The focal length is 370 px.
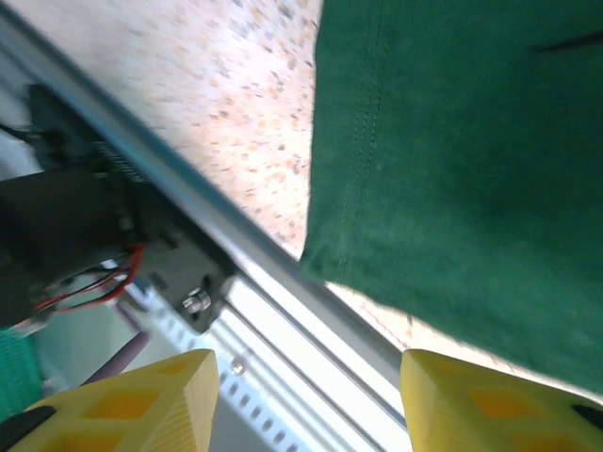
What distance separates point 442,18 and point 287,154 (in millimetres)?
75

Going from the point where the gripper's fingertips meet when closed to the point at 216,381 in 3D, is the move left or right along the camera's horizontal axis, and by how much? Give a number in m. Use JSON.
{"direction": "left", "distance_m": 0.024}

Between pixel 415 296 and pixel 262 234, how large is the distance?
8.0cm

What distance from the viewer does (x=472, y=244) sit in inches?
4.88

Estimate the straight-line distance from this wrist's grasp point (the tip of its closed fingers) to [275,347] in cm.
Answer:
11.8

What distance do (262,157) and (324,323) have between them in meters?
0.082

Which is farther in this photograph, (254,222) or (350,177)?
(254,222)

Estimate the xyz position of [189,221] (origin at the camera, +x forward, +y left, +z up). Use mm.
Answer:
(213, 65, 5)

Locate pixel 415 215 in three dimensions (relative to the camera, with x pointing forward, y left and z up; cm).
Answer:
(13.1, -4.0, 0.5)

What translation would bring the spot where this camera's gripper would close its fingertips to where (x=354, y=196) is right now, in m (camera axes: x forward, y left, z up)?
(0.050, -0.019, 0.048)

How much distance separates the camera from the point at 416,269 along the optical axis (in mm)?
139

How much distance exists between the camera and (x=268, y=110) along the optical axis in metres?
0.154

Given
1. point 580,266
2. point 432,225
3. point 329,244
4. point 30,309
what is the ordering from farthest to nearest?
point 30,309
point 329,244
point 432,225
point 580,266

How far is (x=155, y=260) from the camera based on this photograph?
9.29 inches

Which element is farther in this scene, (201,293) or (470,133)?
(201,293)

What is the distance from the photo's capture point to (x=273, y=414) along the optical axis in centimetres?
23.3

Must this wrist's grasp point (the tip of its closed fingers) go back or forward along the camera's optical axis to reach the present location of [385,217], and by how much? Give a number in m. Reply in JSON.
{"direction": "forward", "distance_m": 0.046}

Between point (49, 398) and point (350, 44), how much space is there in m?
0.126

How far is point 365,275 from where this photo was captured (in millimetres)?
156

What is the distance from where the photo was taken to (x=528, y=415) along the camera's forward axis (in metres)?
0.061

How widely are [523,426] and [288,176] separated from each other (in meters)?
0.124

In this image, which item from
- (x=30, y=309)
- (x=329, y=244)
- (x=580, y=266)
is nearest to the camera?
(x=580, y=266)

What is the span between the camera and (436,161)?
0.402 feet

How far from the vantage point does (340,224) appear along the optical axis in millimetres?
152

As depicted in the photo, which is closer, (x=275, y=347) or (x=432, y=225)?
(x=432, y=225)

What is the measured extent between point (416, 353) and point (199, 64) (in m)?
0.152

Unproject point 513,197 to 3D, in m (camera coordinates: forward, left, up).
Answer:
(0.114, -0.065, 0.010)
